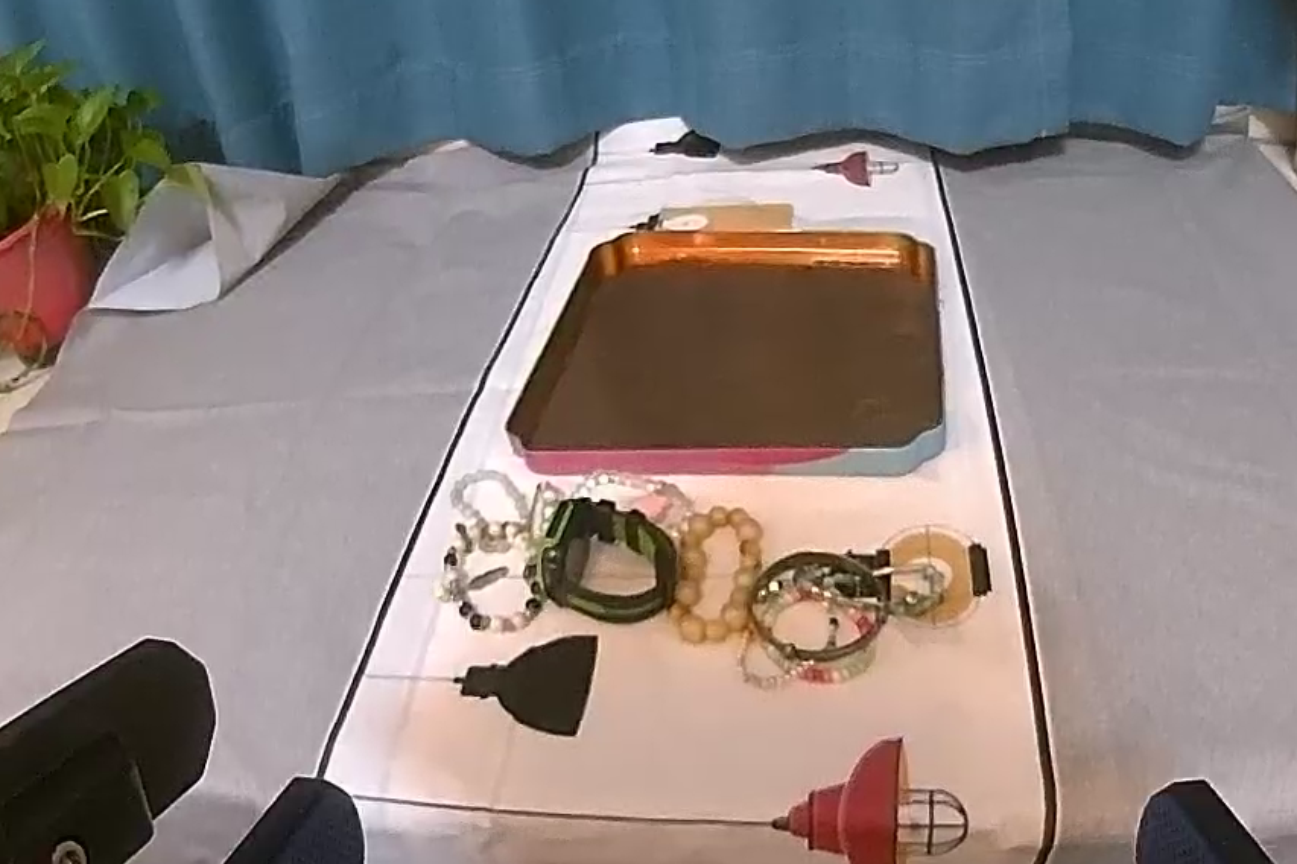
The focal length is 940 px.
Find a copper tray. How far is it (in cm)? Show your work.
Location: (695, 350)
Opposite edges: (542, 352), (940, 352)
Apparent size = 940 − 542 = 398 px
Real size ≈ 26.1 cm
Distance = focal length × real size / apparent size = 940 × 26.1 / 398 = 61.6 cm
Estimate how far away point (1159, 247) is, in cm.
65.7
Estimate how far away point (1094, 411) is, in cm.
52.7
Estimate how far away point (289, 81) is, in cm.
76.7
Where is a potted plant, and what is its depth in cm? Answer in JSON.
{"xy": [2, 171], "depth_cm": 60.4}
